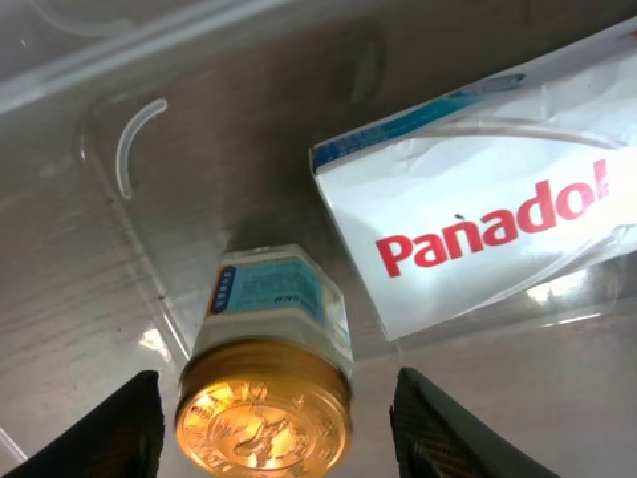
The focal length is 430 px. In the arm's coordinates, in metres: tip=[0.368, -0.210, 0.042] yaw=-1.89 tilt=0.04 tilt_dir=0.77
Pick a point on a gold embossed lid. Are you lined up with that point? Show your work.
Gold embossed lid: at (263, 417)
Going straight down, the gripper lands at: (277, 392)
Offset right in the image ~ -0.002 m
Offset up in the image ~ 0.008 m, ignoring height (the point only appears below the landing spot because of the viewpoint)
Image right, in the arm's axes = (cos(yaw), sin(yaw)) = (cos(-1.89), sin(-1.89)) = (-0.314, -0.949)
Image up, in the arm's axes = (-sin(yaw), cos(yaw)) = (0.949, -0.314)
Move = offset right * image right + offset up * image up = -0.002 * (-0.314, -0.949) + 0.008 * (0.949, -0.314) = (0.008, -0.001) m
New position = tip + move = (0.368, -0.210) + (0.008, -0.001) = (0.376, -0.211) m
Distance to move = sqrt(0.008**2 + (-0.001)**2) = 0.008 m
Lined up (within 0.02 m)? 0.008 < 0.02, so yes
